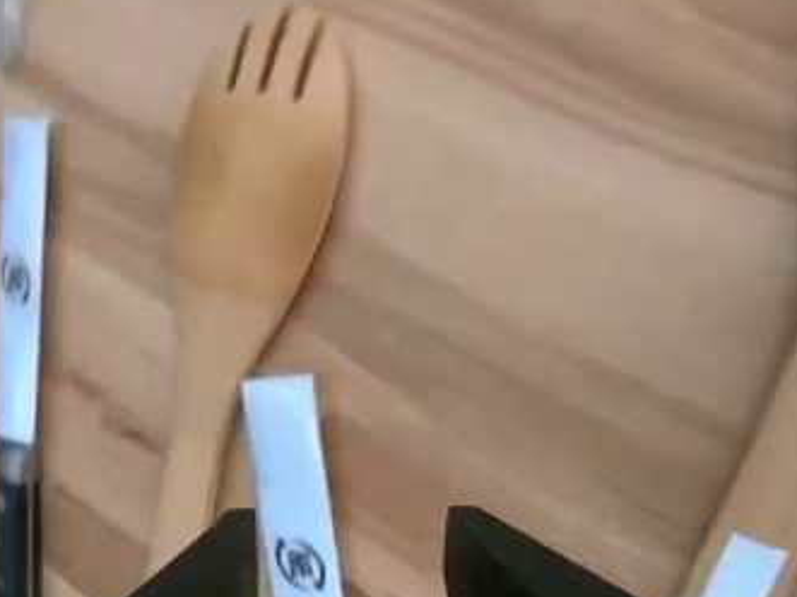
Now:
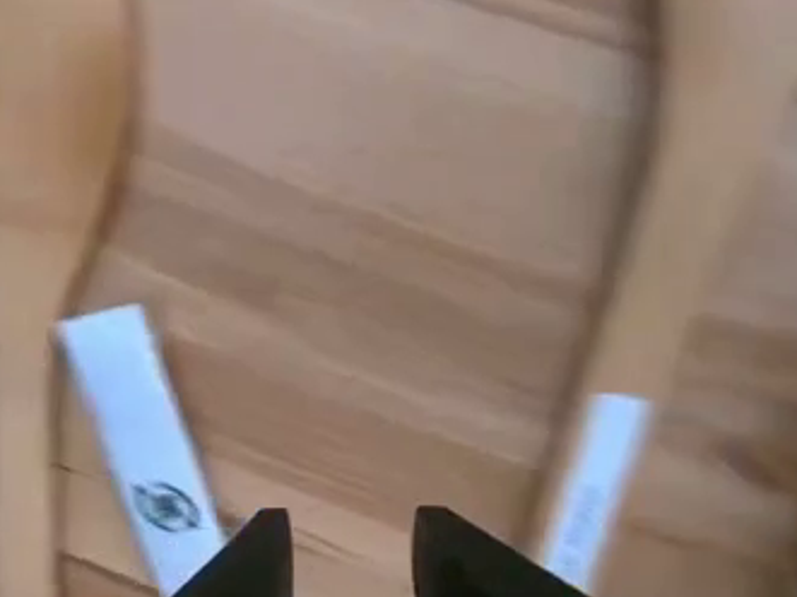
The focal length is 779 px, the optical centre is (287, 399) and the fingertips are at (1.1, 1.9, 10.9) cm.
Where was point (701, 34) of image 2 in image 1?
out of view
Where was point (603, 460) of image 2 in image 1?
out of view
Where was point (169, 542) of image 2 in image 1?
out of view
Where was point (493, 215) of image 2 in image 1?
[650, 342]
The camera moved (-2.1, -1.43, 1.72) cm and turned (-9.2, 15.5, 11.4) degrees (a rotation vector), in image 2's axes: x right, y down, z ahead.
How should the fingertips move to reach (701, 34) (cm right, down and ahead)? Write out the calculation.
In image 1: out of view, so can't triangulate
Depth ≈ 15.3 cm
Right of the camera = (x - centre x) × depth / focal length = (701 - 287) × 15.3 / 779 = 8.1 cm
Down from the camera = (y - centre y) × depth / focal length = (34 - 399) × 15.3 / 779 = -7.2 cm
Offset = (right, down, depth) - fingertips = (8.1, -7.2, 15.3) - (1.1, 1.9, 10.9) = (7.0, -9.1, 4.4) cm
Would the fingertips close on that exact spot? no
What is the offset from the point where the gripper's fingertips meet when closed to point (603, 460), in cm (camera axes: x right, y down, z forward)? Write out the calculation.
In image 1: out of view, so can't triangulate
Depth ≈ 19.7 cm
Right of the camera = (x - centre x) × depth / focal length = (603 - 287) × 19.7 / 779 = 8.0 cm
Down from the camera = (y - centre y) × depth / focal length = (460 - 399) × 19.7 / 779 = 1.5 cm
Offset = (right, down, depth) - fingertips = (8.0, 1.5, 19.7) - (1.1, 1.9, 10.9) = (6.9, -0.4, 8.8) cm
Would the fingertips close on that exact spot? no
